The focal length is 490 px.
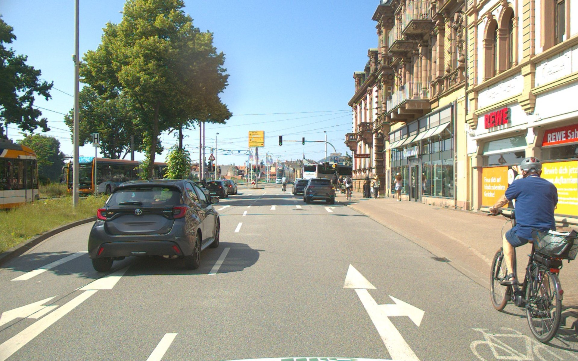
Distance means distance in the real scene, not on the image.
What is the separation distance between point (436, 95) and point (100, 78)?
733 inches

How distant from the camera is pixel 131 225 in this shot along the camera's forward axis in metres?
7.32

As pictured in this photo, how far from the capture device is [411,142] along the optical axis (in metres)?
31.0

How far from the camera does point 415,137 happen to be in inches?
1101

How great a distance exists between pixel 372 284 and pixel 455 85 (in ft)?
59.3

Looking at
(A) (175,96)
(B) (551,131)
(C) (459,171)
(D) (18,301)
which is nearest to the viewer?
(D) (18,301)

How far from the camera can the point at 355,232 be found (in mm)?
13681

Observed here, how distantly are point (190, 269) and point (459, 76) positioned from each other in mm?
18871

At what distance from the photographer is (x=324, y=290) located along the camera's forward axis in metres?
6.70

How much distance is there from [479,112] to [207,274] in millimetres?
15970

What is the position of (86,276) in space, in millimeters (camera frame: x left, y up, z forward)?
(3203, -1465, 7514)

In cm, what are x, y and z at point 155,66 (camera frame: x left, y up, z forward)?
(769, 590, 2707)

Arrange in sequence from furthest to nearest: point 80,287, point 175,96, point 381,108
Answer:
point 381,108 → point 175,96 → point 80,287

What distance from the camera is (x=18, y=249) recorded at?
10.6m

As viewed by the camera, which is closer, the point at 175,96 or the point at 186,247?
the point at 186,247

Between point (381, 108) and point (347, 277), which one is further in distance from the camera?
point (381, 108)

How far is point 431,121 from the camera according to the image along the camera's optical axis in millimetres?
26085

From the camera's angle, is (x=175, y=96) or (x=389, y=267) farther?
(x=175, y=96)

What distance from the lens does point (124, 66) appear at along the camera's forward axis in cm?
2810

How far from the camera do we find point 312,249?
10.5 metres

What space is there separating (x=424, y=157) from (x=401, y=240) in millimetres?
16480

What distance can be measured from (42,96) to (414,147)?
43.9 meters

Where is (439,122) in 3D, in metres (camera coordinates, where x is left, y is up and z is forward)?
(-7.46, 2.69, 24.93)
